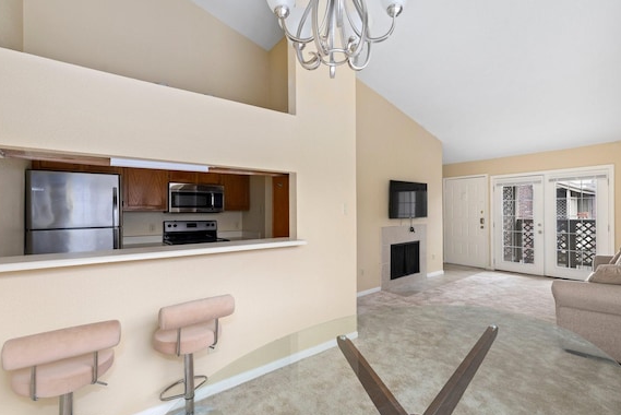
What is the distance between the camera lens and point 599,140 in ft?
15.8

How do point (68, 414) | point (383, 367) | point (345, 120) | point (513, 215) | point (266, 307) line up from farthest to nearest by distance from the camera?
point (513, 215), point (345, 120), point (266, 307), point (383, 367), point (68, 414)

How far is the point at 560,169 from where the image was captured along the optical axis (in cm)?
533

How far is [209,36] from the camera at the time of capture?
333 cm

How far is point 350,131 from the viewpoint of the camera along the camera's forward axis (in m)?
3.14

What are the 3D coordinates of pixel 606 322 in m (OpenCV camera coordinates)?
(2.48, 0.97, 2.42)

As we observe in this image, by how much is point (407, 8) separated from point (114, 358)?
388 centimetres

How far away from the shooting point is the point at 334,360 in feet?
6.09

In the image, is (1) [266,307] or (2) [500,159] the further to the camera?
(2) [500,159]

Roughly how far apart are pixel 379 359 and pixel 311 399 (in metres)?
0.59

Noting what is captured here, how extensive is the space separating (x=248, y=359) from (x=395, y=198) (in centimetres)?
384

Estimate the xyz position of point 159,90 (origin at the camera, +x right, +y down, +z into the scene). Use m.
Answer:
(-1.01, -0.79, 2.07)

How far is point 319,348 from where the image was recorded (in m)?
1.95

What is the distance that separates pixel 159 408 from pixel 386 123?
15.4ft

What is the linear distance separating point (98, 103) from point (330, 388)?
217cm

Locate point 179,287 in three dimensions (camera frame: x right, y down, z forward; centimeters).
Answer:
(-91, 56, 210)

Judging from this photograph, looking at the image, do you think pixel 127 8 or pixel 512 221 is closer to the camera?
pixel 127 8

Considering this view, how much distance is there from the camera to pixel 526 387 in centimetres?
166

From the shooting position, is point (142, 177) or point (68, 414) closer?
point (68, 414)

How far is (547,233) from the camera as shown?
546 cm

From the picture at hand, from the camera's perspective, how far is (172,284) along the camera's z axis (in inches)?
81.6

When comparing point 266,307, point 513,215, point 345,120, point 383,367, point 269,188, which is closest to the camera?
point 383,367

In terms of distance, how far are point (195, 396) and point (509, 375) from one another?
5.90 feet
